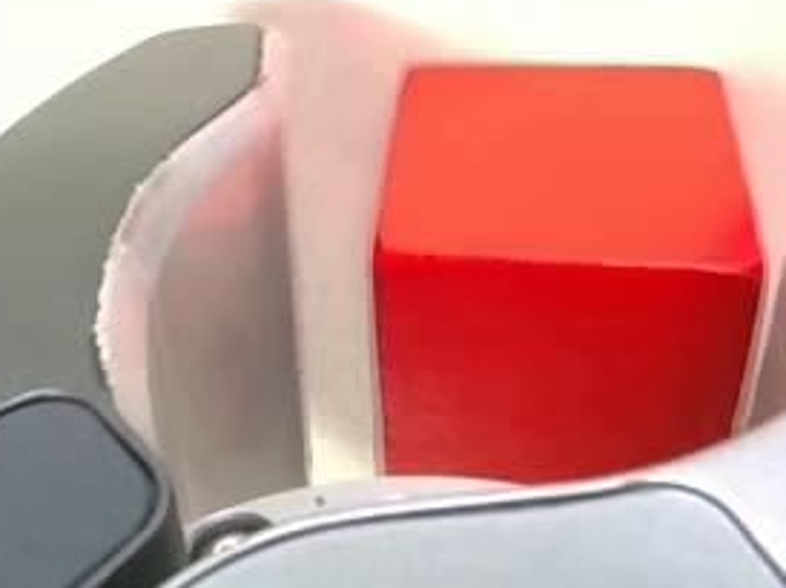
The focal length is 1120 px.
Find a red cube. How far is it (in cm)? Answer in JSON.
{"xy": [563, 262], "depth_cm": 11.0}
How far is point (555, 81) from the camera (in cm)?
14.0
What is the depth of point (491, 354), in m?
0.117
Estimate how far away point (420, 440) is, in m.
0.127
